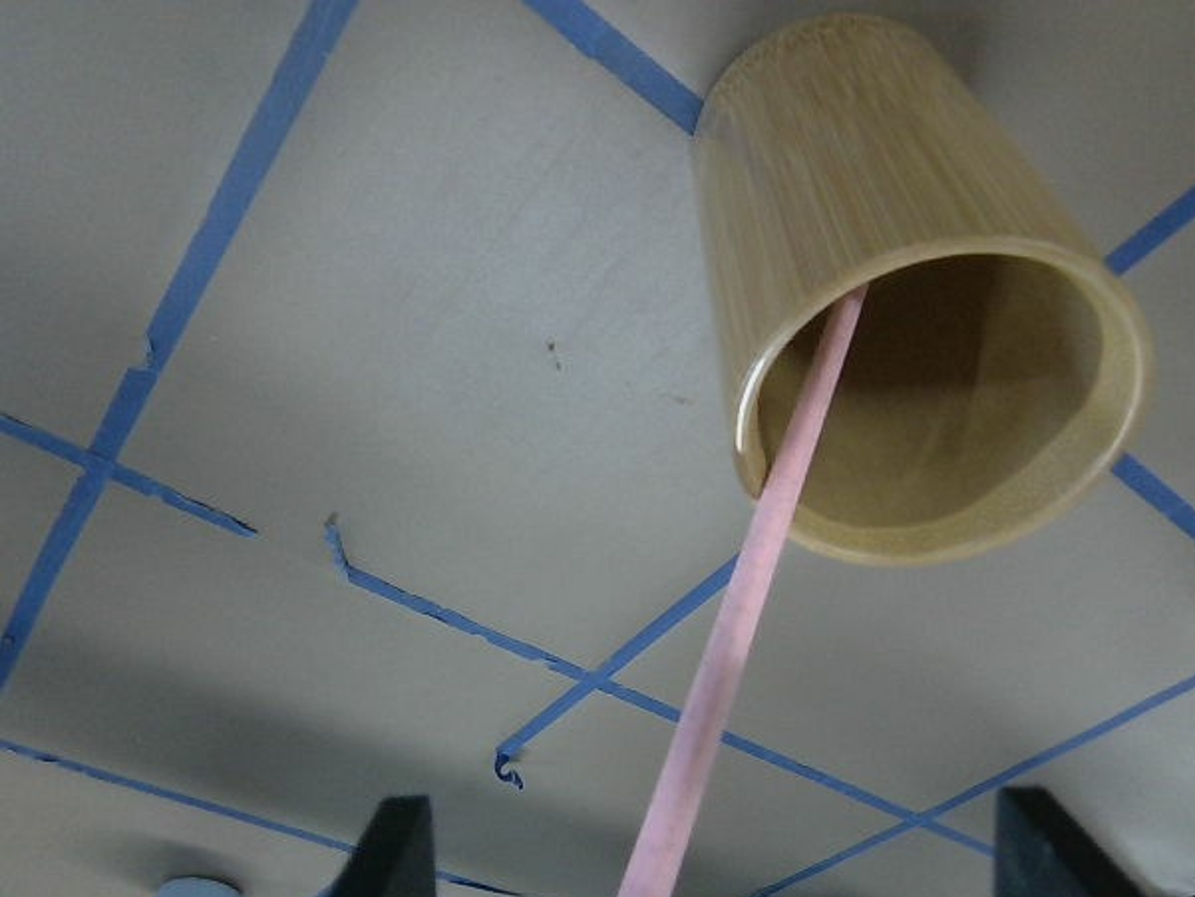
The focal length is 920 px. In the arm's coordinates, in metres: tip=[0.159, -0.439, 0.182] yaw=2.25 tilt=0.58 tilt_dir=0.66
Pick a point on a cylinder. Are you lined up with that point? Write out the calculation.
Cylinder: pixel (850, 168)
Where the gripper would land: (708, 810)
Gap right in the image ≈ 0.031 m
Gap up in the image ≈ 0.075 m
Image right, in the arm's axes = (cos(yaw), sin(yaw)) = (cos(2.25), sin(2.25)) = (-0.628, 0.778)
Image up, in the arm's axes = (-sin(yaw), cos(yaw)) = (-0.778, -0.628)
Move = gap right × image right + gap up × image up = 0.031 × (-0.628, 0.778) + 0.075 × (-0.778, -0.628) = (-0.078, -0.023) m
Target = tip + move = (0.159, -0.439) + (-0.078, -0.023) = (0.081, -0.462) m
Distance to move = √((-0.078)² + (-0.023)²) = 0.081 m
Lined up (within 0.02 m)? 0.081 ≥ 0.02, so no
